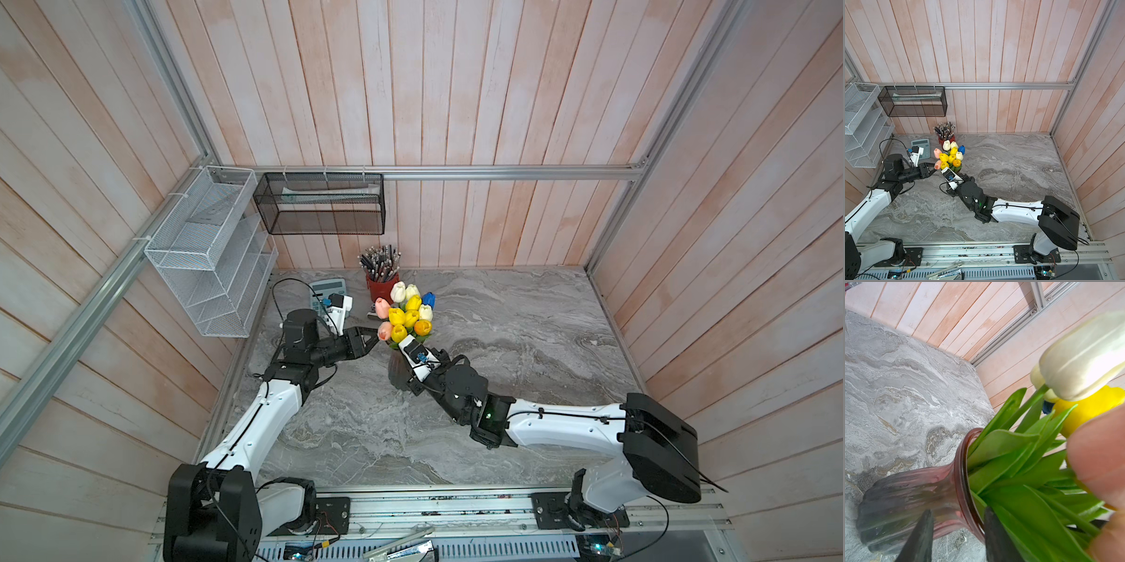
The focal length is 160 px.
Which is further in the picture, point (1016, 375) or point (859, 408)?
point (1016, 375)

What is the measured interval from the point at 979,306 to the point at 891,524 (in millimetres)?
632

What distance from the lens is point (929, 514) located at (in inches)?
3.24

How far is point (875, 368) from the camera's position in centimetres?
31.9

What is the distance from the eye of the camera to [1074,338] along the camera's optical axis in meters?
0.09

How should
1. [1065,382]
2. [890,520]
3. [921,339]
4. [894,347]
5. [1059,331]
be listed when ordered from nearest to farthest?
[1065,382], [890,520], [894,347], [921,339], [1059,331]

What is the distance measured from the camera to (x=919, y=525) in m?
0.07

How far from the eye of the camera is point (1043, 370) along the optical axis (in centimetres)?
10.2

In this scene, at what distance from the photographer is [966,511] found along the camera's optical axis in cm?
10.1

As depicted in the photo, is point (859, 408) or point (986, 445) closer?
point (986, 445)

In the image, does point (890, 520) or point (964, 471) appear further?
point (890, 520)

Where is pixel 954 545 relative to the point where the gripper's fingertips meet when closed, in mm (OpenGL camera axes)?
(-48, -187, -221)

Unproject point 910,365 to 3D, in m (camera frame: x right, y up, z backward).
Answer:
(-0.214, 0.152, -0.422)

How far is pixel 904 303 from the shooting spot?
399 mm

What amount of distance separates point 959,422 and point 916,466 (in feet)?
0.74

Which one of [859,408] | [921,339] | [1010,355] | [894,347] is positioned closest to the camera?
[859,408]

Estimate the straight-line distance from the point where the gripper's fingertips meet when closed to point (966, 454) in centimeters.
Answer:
3.8

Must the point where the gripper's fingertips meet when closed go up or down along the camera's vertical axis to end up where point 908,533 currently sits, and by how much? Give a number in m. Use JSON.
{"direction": "down", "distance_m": 0.063}

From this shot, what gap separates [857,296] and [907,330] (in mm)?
152

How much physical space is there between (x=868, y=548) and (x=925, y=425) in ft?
0.80

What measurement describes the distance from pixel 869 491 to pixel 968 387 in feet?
1.77

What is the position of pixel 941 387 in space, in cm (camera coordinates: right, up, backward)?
(-14.8, 10.8, -50.3)

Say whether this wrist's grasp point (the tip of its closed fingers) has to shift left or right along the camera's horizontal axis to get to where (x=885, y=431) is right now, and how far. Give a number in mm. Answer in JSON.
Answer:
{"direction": "left", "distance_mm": 182}

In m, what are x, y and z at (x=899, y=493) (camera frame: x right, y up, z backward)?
(-0.104, -0.082, -0.175)

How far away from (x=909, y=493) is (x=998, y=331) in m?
0.76

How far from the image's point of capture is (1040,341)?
748mm

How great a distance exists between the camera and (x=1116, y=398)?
0.374 ft
